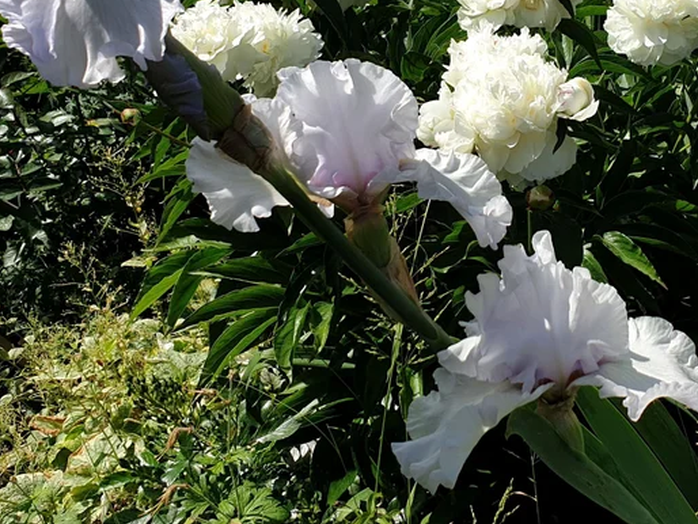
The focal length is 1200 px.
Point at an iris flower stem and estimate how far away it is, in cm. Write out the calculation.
Pixel: (307, 208)
Opposite edges: (166, 40), (437, 346)
Size in pixels = √((437 − 166)² + (346 − 40)²) = 409 px
Physical size ≈ 20.4 cm
Distance = focal length × physical size ÷ size in pixels = 1200 × 20.4 ÷ 409 = 59.9 cm
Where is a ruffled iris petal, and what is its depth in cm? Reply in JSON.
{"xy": [93, 0], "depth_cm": 56.6}
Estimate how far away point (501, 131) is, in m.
0.978
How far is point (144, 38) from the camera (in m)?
0.548
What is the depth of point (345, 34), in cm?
135.9
